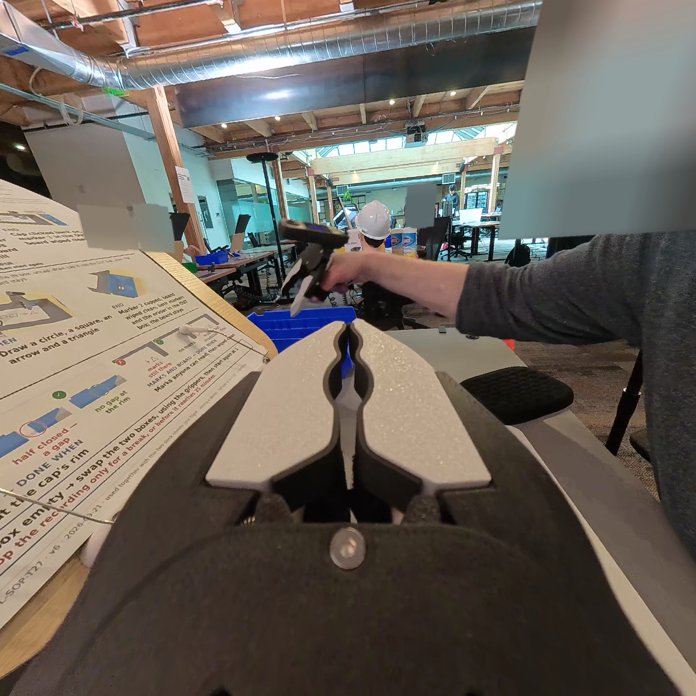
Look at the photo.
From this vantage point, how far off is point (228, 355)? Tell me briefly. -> Approximately 31.9 cm.
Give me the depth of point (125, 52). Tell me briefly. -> Roughly 329.1 cm from the viewpoint.
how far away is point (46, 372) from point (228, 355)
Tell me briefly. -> roughly 14.2 cm
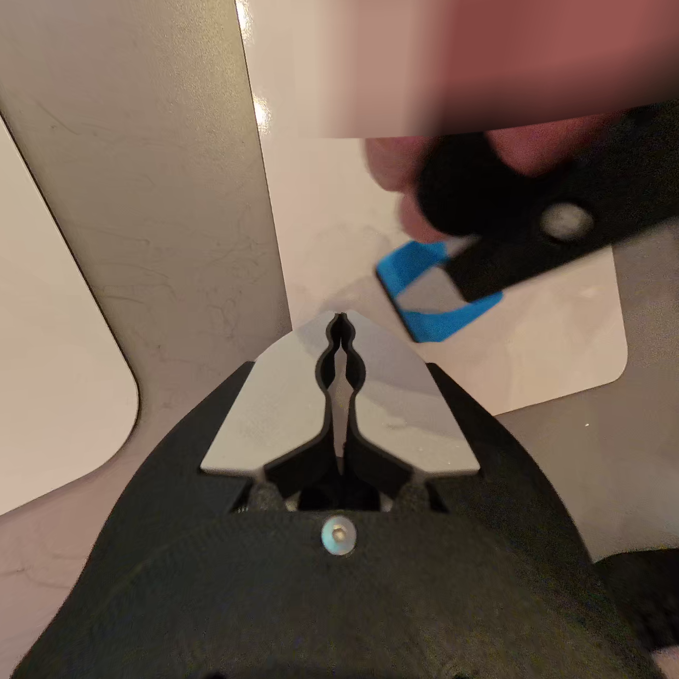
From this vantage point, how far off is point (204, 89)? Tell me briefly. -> Approximately 13.4 cm.
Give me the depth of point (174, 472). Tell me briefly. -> Roughly 6.2 cm from the viewpoint.
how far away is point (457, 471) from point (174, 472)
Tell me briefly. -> roughly 6.2 cm
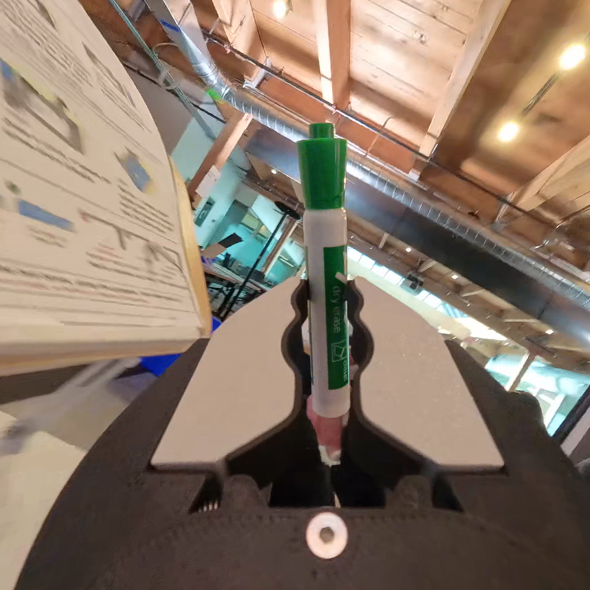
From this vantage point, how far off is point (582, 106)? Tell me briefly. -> Approximately 240.1 cm.
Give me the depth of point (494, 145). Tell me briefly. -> Roughly 327.4 cm from the viewpoint.
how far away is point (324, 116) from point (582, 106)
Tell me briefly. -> roughly 272.6 cm
